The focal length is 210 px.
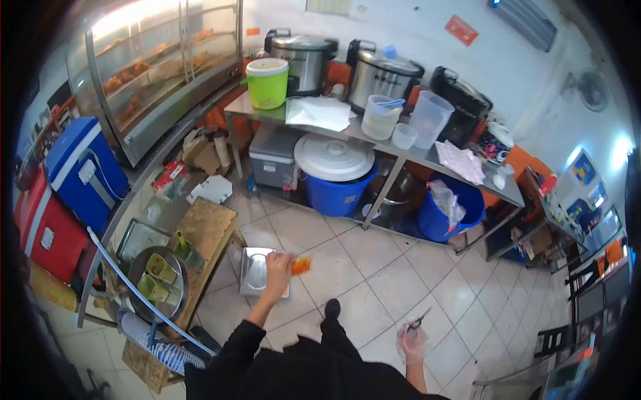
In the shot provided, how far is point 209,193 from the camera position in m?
1.37

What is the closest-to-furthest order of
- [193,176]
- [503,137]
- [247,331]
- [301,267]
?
1. [247,331]
2. [301,267]
3. [503,137]
4. [193,176]

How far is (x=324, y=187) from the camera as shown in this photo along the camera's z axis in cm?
122.7

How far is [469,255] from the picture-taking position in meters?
1.48

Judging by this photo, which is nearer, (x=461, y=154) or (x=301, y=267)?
(x=301, y=267)

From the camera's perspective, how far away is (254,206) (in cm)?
155.3

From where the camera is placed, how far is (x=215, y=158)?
149.5cm

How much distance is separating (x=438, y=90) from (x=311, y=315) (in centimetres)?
154.7

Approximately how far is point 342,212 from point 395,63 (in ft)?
3.28

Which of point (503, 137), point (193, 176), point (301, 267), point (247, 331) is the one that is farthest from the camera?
point (193, 176)

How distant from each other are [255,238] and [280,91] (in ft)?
3.28

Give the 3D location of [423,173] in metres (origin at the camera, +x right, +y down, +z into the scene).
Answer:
(0.742, -0.211, 1.468)

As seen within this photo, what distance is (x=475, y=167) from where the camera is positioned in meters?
0.91

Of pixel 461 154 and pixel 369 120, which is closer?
pixel 369 120

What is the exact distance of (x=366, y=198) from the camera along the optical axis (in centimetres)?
145.2

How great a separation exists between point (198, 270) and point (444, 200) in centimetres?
143.8

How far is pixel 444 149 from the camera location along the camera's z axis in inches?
39.83

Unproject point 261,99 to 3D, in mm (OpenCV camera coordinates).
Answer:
(-334, -508, 907)

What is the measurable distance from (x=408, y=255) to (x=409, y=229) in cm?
21.5

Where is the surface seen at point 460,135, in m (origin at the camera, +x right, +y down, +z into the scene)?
(0.878, -0.431, 1.103)

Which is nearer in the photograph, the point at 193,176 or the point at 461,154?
the point at 461,154

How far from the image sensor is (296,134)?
132.3 centimetres

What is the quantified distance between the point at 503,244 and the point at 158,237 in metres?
2.95
